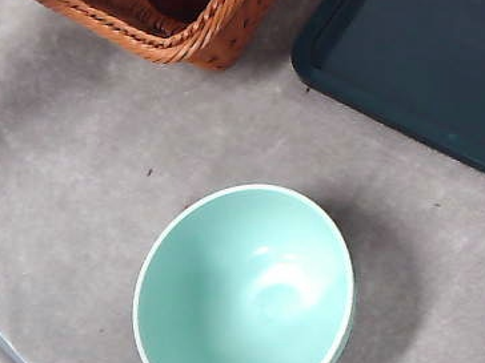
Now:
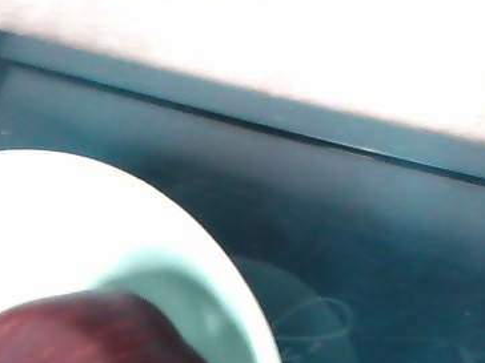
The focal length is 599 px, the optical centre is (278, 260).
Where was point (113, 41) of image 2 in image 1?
out of view
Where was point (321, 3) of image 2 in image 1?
out of view
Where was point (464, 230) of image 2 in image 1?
out of view
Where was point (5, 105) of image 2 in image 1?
out of view
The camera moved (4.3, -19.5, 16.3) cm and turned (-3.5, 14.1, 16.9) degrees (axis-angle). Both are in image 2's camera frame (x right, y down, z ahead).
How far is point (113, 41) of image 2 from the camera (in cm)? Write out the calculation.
Same point in image 1: out of view, so can't triangulate
Estimated depth ≈ 21.3 cm
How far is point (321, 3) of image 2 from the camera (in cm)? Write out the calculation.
Same point in image 1: out of view, so can't triangulate
Estimated depth ≈ 20.0 cm
